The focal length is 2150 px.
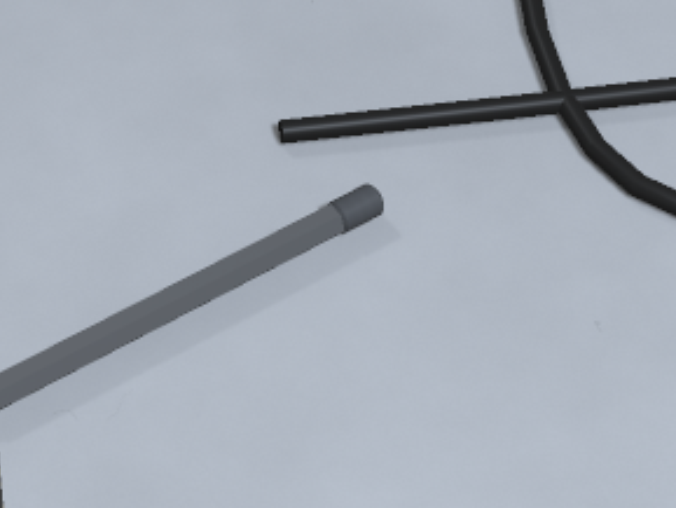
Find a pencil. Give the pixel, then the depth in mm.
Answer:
[185,296], 544 mm

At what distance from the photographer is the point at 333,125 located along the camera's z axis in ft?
1.929

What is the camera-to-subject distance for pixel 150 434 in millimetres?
527

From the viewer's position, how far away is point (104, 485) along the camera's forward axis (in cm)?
51.6

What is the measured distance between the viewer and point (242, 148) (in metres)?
0.588
